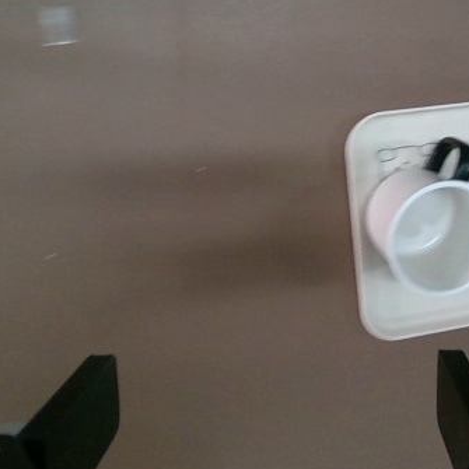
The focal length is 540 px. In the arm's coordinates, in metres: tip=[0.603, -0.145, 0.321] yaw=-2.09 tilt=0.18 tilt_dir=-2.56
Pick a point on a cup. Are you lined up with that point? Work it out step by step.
Cup: at (433, 223)
Spot straight below the gripper: (244, 170)
Offset right in the image ≈ 0.177 m
Offset up in the image ≈ -0.060 m
Image right, in the arm's axes = (cos(yaw), sin(yaw)) = (cos(-2.09), sin(-2.09)) = (-0.496, -0.868)
Image up, in the arm's axes = (-sin(yaw), cos(yaw)) = (0.868, -0.496)
Move = offset right × image right + offset up × image up = 0.177 × (-0.496, -0.868) + (-0.060) × (0.868, -0.496) = (-0.140, -0.124) m
New position = tip + move = (0.603, -0.145) + (-0.140, -0.124) = (0.463, -0.269) m
Length of the move = √((-0.140)² + (-0.124)²) = 0.187 m
Lined up (within 0.02 m)? 0.187 ≥ 0.02, so no
